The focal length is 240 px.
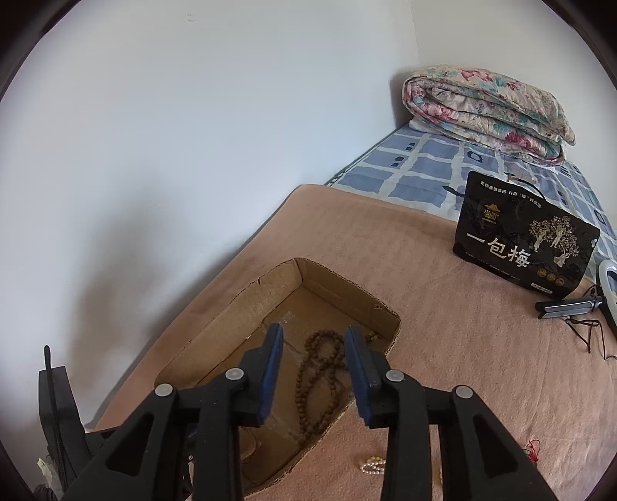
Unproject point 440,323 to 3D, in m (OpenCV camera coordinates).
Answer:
(0.172, 0.074, 0.275)

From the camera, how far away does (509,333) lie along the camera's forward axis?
0.767 ft

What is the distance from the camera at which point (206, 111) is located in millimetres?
286

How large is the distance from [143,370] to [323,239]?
1.278ft

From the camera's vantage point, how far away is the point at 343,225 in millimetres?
431

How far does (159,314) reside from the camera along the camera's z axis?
0.35m

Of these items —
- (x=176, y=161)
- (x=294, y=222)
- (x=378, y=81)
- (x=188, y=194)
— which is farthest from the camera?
(x=378, y=81)

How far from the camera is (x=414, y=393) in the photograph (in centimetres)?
6.6

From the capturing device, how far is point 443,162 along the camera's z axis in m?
0.58

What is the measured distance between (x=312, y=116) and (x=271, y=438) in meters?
0.60

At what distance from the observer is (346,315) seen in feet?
1.00

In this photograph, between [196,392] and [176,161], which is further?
[176,161]

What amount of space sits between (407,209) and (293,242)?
0.750 ft

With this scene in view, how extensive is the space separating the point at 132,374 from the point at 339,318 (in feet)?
1.18

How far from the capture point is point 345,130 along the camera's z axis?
584 mm

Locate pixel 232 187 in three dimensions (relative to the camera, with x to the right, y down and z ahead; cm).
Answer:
(-13.9, -14.3, 39.0)

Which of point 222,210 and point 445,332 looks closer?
point 445,332

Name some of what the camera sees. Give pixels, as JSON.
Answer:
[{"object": "black packet", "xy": [520, 246]}, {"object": "pearl strand", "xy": [372, 464]}, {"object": "red cord", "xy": [533, 449]}]
